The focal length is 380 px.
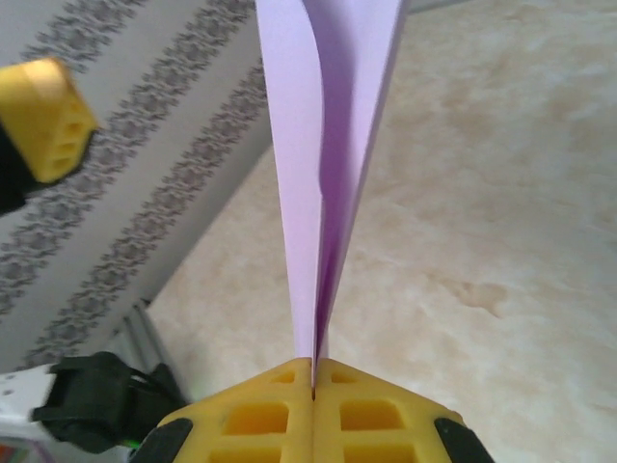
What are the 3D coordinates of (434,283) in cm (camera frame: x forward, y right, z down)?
(35.7, 11.8, 4.5)

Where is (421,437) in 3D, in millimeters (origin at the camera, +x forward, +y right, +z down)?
(59, 18, 32)

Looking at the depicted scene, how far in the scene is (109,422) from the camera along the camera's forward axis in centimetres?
38.0

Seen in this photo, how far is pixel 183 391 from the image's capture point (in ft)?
1.643

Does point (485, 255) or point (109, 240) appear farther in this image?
point (109, 240)

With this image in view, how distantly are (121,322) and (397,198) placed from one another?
22.77 inches

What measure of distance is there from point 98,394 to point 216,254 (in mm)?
292

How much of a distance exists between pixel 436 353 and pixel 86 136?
295 mm

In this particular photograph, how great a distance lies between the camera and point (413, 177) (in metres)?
0.448

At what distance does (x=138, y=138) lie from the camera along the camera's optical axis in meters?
0.661

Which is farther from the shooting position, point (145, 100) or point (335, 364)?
point (145, 100)

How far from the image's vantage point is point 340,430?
6.1cm

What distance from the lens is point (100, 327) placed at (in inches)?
27.83

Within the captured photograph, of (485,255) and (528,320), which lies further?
(485,255)

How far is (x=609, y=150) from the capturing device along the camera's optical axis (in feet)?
1.045

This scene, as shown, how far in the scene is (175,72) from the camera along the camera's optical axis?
66.7 cm

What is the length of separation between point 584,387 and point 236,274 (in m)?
0.437

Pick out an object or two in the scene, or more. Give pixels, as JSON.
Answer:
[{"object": "paper", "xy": [318, 174]}]
